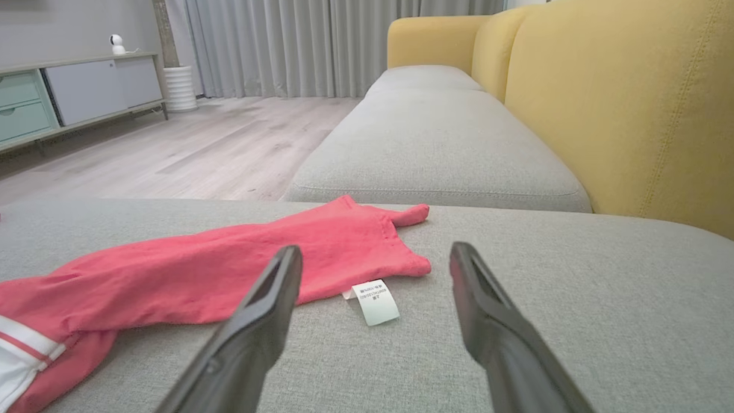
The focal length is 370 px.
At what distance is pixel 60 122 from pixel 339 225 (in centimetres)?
244.3

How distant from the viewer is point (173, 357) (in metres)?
0.244

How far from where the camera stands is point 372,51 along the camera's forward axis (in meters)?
3.588

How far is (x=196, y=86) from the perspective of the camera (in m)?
3.933

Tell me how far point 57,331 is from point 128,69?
9.474 ft

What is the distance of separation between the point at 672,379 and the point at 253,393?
273 mm

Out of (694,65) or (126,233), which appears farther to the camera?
(694,65)

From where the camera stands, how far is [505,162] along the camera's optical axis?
67.3 centimetres

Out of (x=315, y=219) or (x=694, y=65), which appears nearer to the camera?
(x=315, y=219)

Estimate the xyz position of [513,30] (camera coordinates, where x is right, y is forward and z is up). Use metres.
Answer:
(0.588, 1.496, 0.706)

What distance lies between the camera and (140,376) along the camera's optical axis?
232 mm

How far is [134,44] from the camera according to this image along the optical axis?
306.1 cm

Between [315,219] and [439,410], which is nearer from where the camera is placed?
[439,410]

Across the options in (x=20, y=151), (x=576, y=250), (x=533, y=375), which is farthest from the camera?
(x=20, y=151)

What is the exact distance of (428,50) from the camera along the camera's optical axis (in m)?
2.679

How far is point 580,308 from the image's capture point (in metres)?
0.278

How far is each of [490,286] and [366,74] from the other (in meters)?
3.813

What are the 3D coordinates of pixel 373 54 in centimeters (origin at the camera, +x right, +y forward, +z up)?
(6.4, 359.7, 145.3)

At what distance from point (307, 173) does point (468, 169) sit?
29.6cm

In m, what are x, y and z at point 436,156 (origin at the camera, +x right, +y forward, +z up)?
(0.132, 0.701, 0.095)

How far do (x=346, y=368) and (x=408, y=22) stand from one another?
287.4cm

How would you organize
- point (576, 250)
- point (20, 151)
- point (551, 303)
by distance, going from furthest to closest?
point (20, 151), point (576, 250), point (551, 303)

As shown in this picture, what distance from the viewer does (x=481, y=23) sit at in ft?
8.291
